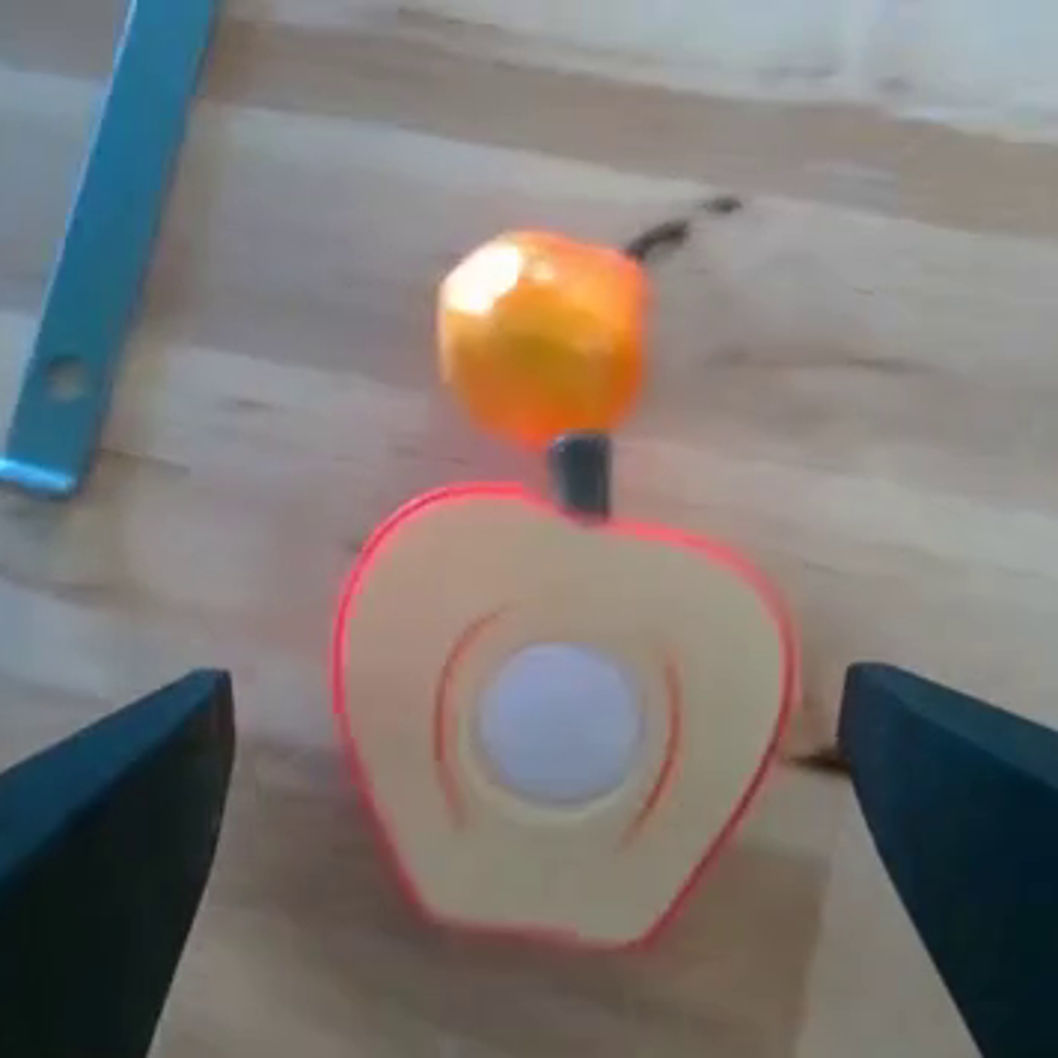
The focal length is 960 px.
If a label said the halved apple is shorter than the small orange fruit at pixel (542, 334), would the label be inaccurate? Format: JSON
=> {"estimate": "yes"}
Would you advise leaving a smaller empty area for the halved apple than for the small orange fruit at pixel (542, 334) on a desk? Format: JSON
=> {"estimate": "no"}
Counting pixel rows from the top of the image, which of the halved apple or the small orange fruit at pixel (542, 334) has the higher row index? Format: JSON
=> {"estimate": "the halved apple"}
